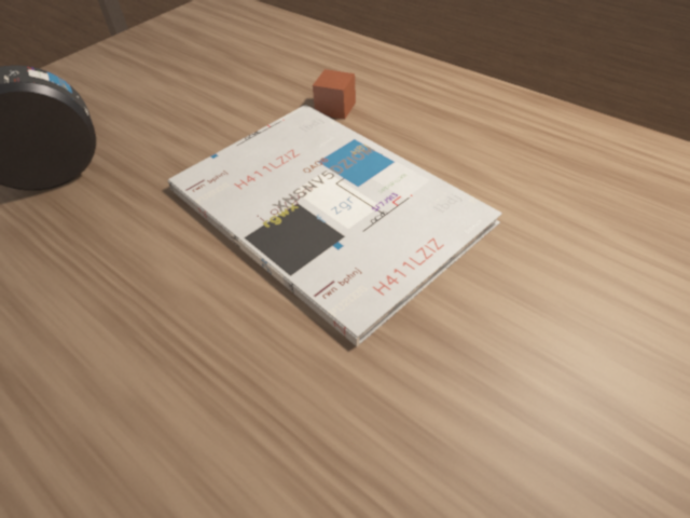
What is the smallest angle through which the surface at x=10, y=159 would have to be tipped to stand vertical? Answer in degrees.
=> about 0 deg
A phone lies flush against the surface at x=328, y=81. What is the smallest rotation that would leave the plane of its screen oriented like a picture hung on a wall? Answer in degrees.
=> about 89 deg
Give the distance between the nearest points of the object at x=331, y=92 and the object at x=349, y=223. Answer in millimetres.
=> about 5 mm
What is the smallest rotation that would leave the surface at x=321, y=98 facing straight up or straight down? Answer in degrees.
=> about 90 deg
